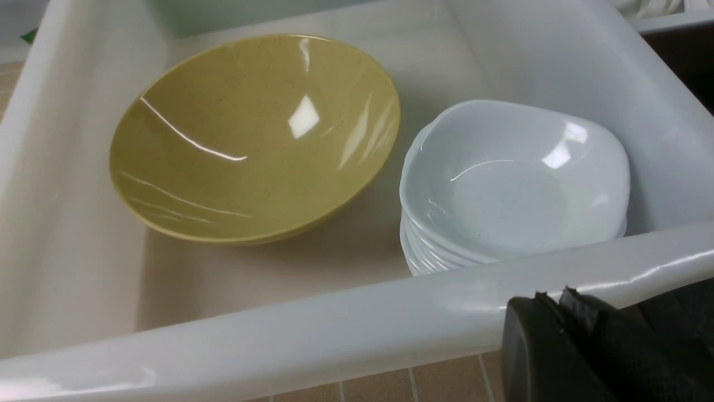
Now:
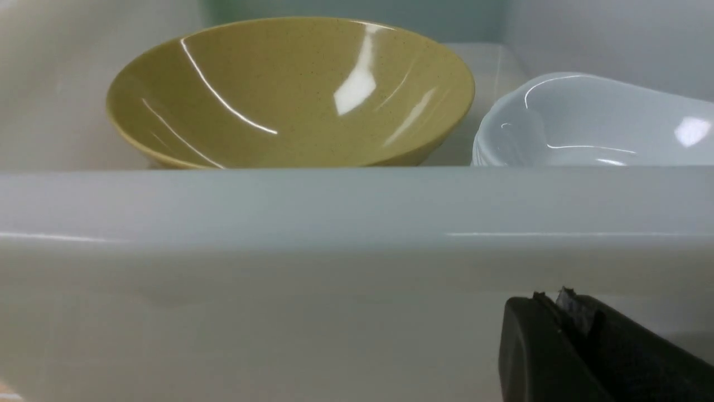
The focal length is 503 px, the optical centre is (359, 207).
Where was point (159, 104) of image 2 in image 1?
[150, 165]
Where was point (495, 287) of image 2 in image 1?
[399, 358]
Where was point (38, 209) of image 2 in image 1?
[133, 367]
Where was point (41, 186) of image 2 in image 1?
[128, 349]
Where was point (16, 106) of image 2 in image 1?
[55, 226]
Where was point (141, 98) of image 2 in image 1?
[135, 168]
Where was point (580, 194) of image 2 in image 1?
[440, 296]
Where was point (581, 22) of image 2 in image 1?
out of view
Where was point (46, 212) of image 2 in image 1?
[139, 369]
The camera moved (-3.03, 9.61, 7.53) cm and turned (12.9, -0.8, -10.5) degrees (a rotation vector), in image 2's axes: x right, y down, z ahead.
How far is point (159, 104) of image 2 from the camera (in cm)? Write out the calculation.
Same point in image 1: (150, 165)
Lens distortion: small
Corrected for the turn = (150, 165) rotated by (-12.9, 0.8, 10.5) degrees = (159, 241)
Shift in y = 241 − 104 = 137 px
Pixels from centre = 241 − 207 = 34 px
Depth = (focal length × move down − pixels from centre × move ahead) / shift = (503 × 9.61 − 34 × 7.53) / 137 = (4833.83 − 256.02) / 137 = 4577.81 / 137 = 33.4 cm
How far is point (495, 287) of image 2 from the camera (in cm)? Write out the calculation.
Same point in image 1: (399, 358)
Lens distortion: small
Corrected for the turn = (399, 358) rotated by (-12.9, 0.8, 10.5) degrees = (368, 499)
Shift in y = 499 − 287 = 212 px
Pixels from centre = 499 − 207 = 292 px
Depth = (focal length × move down − pixels from centre × move ahead) / shift = (503 × 9.61 − 292 × 7.53) / 212 = (4833.83 − 2198.76) / 212 = 2635.07 / 212 = 12.4 cm
